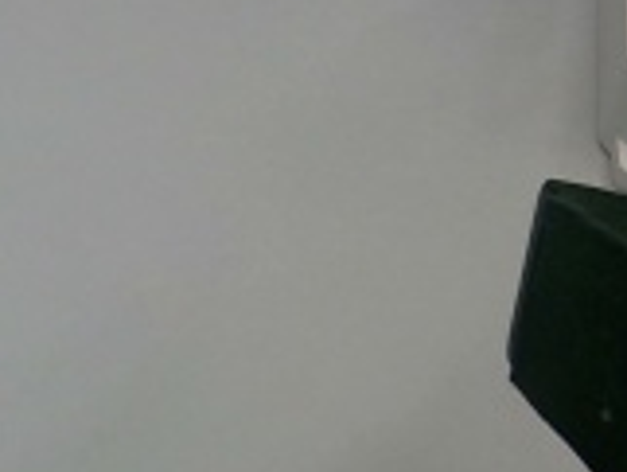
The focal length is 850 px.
Which is further off, the spot at pixel (x=418, y=247) or the spot at pixel (x=247, y=462)?
spot at pixel (x=418, y=247)
Would you say the spot at pixel (x=578, y=138) is behind the spot at pixel (x=216, y=37), depth-wise, from the camera's view? Answer yes or no.
No.
Of the spot at pixel (x=465, y=259) and the spot at pixel (x=465, y=107), which lies nearer to the camera?
spot at pixel (x=465, y=259)
the camera and the spot at pixel (x=114, y=306) less than 40 centimeters apart? Answer yes or no.
Yes.
dist the spot at pixel (x=578, y=138) to the spot at pixel (x=465, y=107), in centimetres?
3.8
